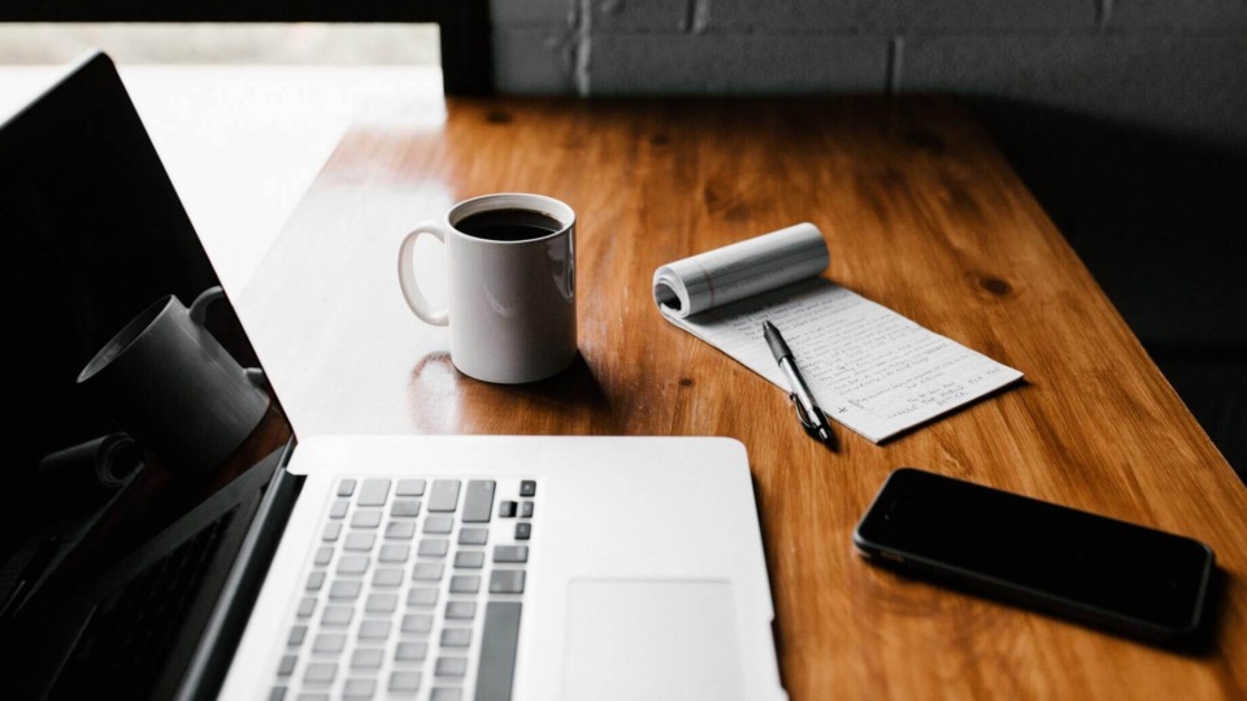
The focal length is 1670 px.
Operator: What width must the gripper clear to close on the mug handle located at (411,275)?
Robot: 3.1 centimeters
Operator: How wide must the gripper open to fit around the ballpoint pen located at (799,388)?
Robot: 0.9 centimeters
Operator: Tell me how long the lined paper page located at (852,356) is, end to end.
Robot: 20.1 centimeters
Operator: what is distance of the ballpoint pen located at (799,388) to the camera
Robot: 88.5 centimeters
